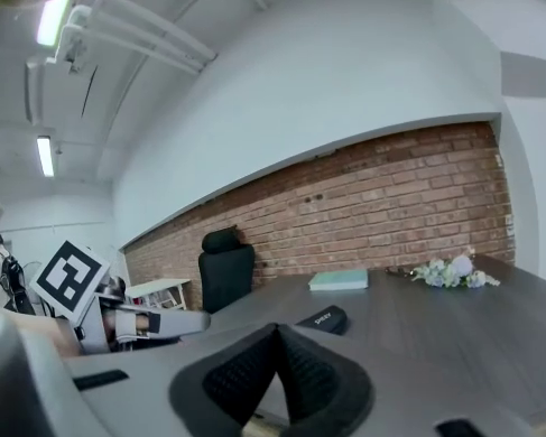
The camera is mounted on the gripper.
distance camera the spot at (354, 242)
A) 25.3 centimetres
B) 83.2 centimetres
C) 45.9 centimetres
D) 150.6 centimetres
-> B
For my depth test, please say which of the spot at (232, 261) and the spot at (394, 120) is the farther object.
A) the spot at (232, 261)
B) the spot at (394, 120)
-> A
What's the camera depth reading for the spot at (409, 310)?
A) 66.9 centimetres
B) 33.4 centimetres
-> B
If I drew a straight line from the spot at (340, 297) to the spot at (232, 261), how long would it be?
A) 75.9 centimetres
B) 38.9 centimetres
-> A
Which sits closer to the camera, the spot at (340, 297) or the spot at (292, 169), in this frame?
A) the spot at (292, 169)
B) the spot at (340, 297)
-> B
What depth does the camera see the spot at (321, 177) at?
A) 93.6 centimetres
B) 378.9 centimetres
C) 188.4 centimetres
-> A
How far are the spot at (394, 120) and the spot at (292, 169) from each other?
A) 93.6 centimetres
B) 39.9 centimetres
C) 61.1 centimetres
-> C
